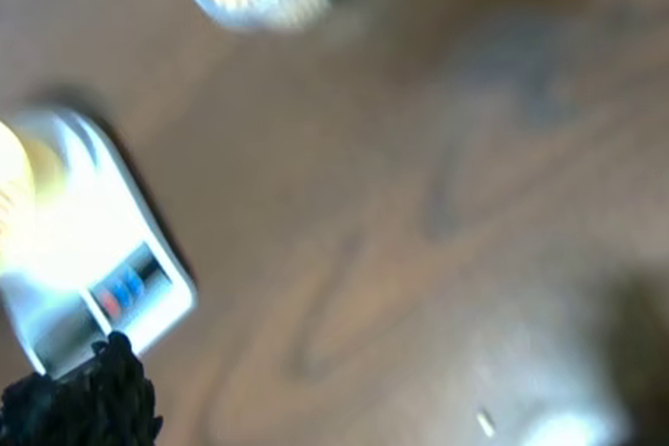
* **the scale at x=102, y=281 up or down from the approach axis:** down
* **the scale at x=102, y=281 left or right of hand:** left
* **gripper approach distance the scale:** 28.3 centimetres
